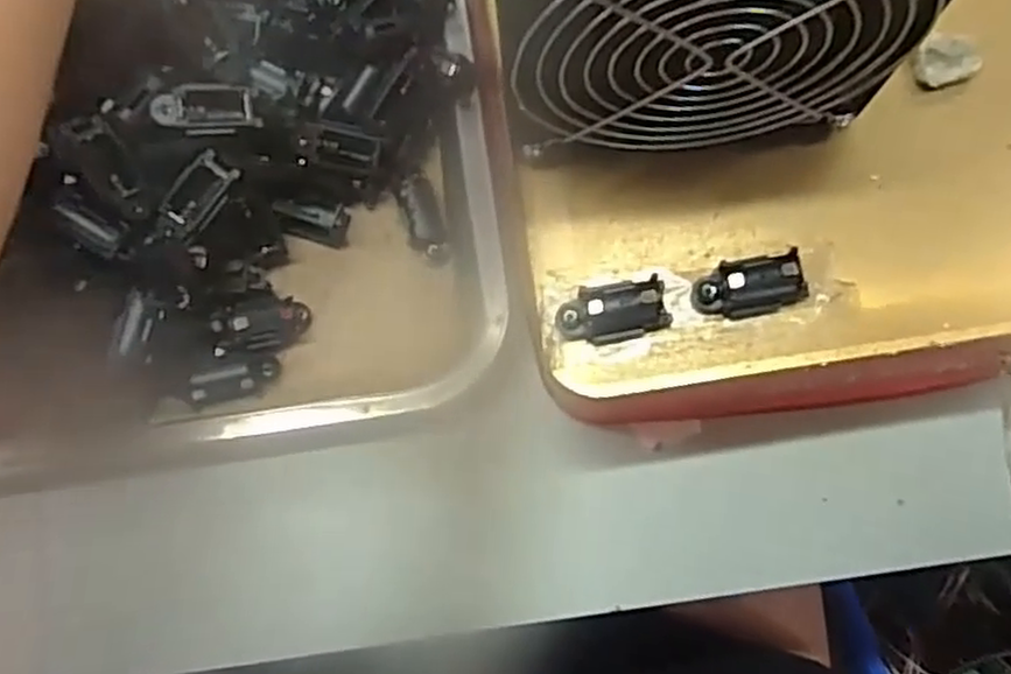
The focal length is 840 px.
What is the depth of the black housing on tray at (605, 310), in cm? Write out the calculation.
Edges: (554, 325), (665, 304)
Actual size ≈ 3.7 cm
Size in pixels = √((665 − 554)² + (325 − 304)²) = 113 px
Depth = focal length × actual size / size in pixels = 840 × 3.7 / 113 = 27.5 cm
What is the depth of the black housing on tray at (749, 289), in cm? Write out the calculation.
Edges: (690, 298), (805, 277)
Actual size ≈ 3.9 cm
Size in pixels = √((805 − 690)² + (298 − 277)²) = 117 px
Depth = focal length × actual size / size in pixels = 840 × 3.9 / 117 = 28.0 cm
